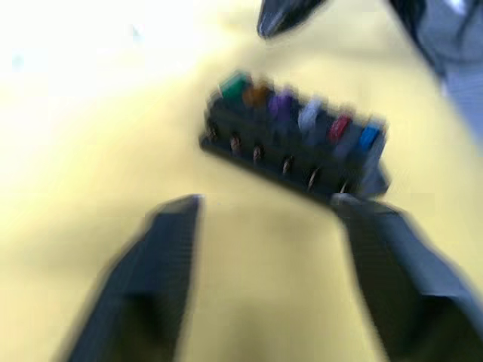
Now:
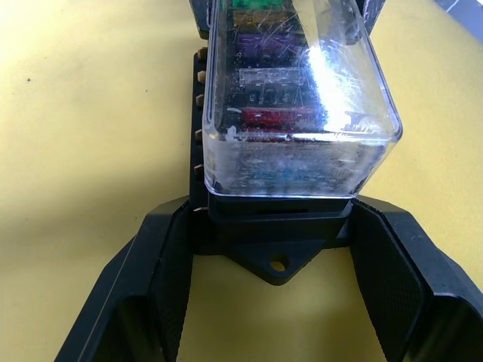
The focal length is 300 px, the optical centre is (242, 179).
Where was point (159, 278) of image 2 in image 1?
on the gripper
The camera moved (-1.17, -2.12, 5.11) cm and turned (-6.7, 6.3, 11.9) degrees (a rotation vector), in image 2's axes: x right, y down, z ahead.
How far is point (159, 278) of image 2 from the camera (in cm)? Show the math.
Same point in image 1: it moves with the camera, so can't triangulate
Depth ≈ 6.2 cm
